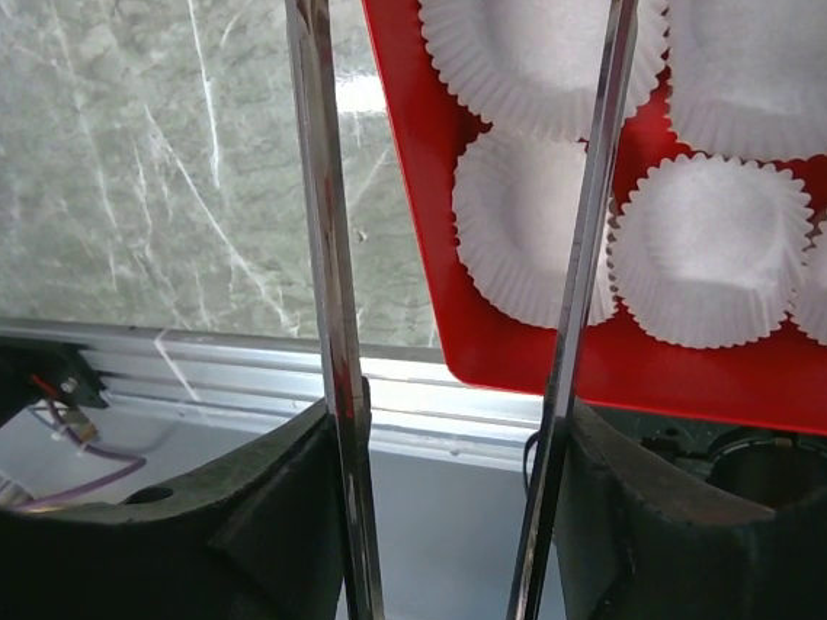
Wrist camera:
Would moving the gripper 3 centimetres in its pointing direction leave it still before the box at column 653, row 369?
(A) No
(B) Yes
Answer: B
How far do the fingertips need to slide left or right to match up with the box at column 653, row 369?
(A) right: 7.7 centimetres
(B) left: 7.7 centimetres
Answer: A
